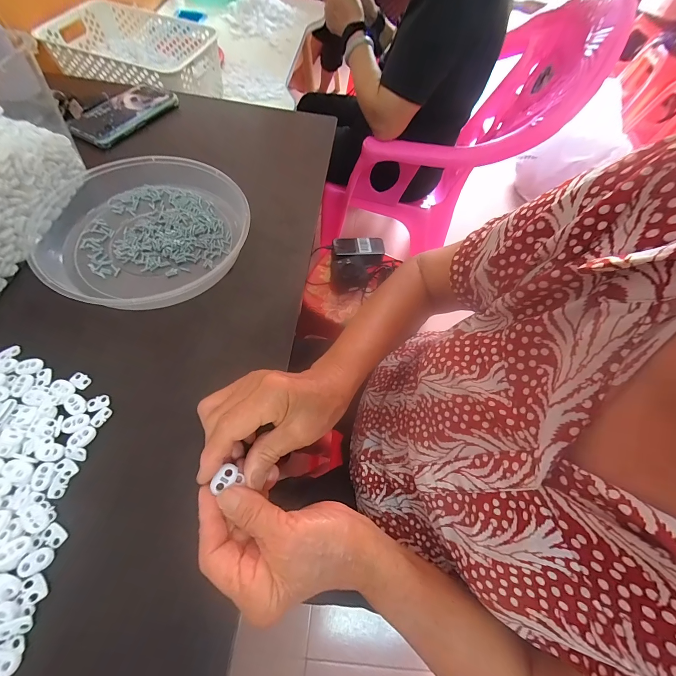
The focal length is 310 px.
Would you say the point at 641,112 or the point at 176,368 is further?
the point at 641,112

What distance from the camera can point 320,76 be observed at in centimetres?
200.9

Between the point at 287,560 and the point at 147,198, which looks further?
the point at 147,198

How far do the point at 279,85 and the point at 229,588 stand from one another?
1.030 metres

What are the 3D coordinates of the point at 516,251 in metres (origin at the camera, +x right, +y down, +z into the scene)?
(0.135, -0.066, 0.234)

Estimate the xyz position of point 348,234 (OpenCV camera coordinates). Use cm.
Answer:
(5.1, -49.0, 145.7)

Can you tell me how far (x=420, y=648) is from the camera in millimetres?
223

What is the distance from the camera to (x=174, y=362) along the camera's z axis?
319 millimetres

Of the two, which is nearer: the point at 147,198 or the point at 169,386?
the point at 169,386

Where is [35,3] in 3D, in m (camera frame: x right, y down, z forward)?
(-1.032, -1.140, 1.052)

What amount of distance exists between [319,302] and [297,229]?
326mm

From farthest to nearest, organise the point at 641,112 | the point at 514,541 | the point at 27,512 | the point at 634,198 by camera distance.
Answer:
the point at 641,112, the point at 27,512, the point at 514,541, the point at 634,198

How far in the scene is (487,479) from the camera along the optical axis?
0.221 meters

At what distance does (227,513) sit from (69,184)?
0.468 metres

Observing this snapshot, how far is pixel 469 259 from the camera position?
279 mm

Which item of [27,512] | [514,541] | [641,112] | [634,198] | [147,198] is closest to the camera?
[634,198]

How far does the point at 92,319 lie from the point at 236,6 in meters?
1.242

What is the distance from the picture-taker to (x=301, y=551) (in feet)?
0.623

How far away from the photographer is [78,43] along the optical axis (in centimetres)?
70.3

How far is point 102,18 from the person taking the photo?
706mm

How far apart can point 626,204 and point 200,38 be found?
93.7 cm

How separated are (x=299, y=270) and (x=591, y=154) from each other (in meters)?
1.908

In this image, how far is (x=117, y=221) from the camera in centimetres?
40.2
